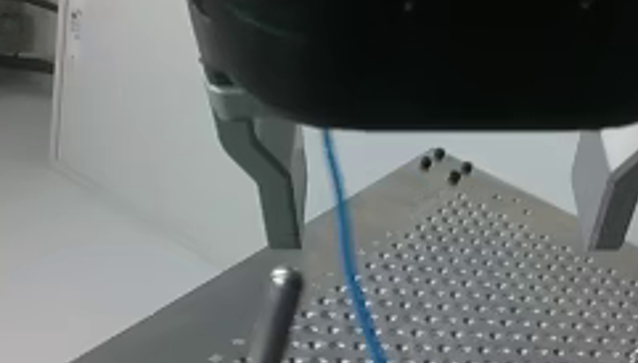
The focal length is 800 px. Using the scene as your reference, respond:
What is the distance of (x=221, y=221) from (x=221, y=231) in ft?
0.077

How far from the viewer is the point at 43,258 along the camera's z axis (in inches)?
61.82

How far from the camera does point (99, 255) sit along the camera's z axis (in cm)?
161.1

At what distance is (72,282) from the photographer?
1.527 meters

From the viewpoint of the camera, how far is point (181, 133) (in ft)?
5.271

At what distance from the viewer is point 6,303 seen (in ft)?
4.739

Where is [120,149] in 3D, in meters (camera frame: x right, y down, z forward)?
(-0.412, -0.066, 1.721)

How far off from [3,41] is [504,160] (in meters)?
1.416

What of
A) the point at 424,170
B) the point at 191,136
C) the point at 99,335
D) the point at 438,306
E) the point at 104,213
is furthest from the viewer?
the point at 104,213

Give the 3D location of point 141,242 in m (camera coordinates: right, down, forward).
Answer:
(-0.361, 0.125, 1.680)

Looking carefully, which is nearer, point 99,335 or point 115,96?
point 99,335

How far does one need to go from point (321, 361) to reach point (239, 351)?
0.048 m

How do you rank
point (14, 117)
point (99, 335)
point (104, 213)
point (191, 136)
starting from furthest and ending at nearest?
point (14, 117) > point (104, 213) > point (191, 136) > point (99, 335)

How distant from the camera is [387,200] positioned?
2.160 ft

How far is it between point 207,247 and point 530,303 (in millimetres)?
1159

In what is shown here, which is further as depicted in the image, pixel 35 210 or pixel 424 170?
pixel 35 210

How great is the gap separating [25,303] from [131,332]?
1.084 m

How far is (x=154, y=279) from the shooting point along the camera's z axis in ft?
5.207

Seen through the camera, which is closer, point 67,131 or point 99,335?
point 99,335

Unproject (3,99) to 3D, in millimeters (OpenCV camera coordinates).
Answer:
(-773, -202, 2067)

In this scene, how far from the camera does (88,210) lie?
173.2 cm

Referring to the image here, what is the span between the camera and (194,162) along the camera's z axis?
1609 millimetres

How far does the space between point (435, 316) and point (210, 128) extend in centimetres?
108.3
